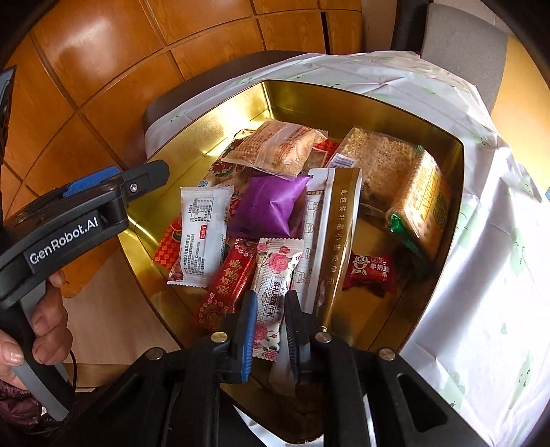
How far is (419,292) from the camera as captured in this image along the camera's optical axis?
10.1cm

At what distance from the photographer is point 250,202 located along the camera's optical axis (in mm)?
159

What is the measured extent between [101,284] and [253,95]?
1182 mm

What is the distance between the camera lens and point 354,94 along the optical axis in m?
0.187

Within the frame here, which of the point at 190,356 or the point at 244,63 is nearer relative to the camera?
the point at 190,356

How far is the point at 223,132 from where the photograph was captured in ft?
0.851

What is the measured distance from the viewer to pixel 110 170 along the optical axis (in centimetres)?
13.7

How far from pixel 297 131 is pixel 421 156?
0.117 m

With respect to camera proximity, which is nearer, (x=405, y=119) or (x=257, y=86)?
(x=405, y=119)

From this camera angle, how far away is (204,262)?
160 millimetres

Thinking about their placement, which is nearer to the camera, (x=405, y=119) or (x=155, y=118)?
(x=405, y=119)

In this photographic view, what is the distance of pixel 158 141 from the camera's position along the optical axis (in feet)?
1.083

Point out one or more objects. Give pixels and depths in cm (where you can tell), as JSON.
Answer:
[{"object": "white cloth", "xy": [481, 275]}, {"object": "purple pouch", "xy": [268, 203], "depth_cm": 15.0}, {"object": "small red candy", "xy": [370, 270], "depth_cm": 12.7}, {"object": "cracker pack", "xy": [419, 210], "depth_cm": 11.1}, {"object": "white packet", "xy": [203, 234], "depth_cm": 16.7}, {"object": "rose packet", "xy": [277, 268], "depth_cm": 13.5}]

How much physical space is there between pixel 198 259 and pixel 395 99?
0.381 metres

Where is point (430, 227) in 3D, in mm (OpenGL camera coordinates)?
(107, 8, -112)

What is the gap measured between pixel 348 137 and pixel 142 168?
0.619 ft

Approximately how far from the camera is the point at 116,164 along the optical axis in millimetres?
654

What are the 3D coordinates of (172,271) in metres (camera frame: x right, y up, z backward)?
(-0.083, -0.026, -0.165)
